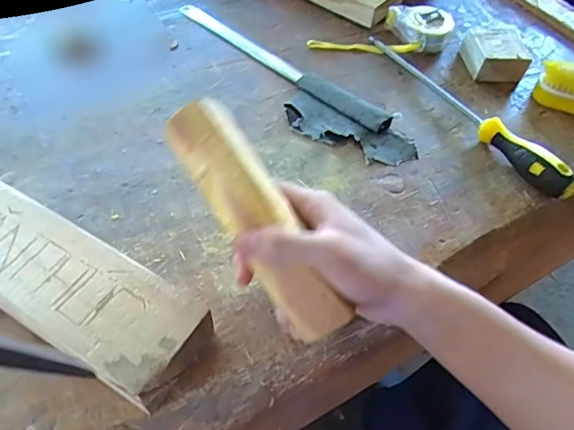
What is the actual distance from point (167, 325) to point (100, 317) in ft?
0.144

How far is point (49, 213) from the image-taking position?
1.170 feet

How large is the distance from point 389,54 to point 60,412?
489mm

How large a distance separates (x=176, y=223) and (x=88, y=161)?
112 millimetres

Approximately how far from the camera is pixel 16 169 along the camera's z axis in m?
0.425

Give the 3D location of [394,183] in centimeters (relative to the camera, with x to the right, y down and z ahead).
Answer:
(10.0, -2.9, 45.3)

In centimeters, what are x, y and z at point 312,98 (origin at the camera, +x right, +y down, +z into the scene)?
(2.7, -12.4, 51.3)

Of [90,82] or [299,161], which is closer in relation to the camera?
[299,161]

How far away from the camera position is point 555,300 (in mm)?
1152

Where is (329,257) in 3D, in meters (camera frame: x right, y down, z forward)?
(0.026, 0.026, 0.300)

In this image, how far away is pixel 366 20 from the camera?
59.4 cm

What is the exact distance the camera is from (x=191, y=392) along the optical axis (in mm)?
329

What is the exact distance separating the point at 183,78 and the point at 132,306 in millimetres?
289

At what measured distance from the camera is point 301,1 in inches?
24.70

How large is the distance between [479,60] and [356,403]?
2.330 feet

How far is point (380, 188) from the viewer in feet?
1.469

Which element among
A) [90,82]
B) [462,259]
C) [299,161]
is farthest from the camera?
[90,82]

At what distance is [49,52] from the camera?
528 mm

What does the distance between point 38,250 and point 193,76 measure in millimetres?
265

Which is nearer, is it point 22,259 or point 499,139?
point 22,259

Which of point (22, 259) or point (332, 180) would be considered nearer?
point (22, 259)

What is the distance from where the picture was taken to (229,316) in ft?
1.185

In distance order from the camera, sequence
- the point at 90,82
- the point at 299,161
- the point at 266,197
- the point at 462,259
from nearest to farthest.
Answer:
the point at 266,197, the point at 462,259, the point at 299,161, the point at 90,82
